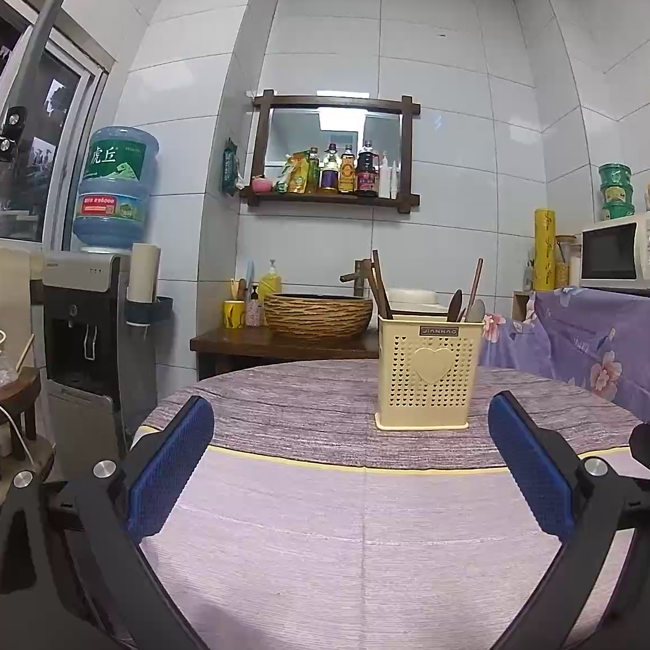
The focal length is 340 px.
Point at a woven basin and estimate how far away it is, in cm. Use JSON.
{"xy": [301, 315], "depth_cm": 103.8}
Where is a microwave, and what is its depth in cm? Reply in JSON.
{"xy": [624, 250], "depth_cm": 84.8}
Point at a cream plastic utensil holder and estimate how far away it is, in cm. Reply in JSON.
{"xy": [428, 361], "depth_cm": 43.5}
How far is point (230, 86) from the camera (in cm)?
108.3
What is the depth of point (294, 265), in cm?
145.1
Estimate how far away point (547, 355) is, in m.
1.045
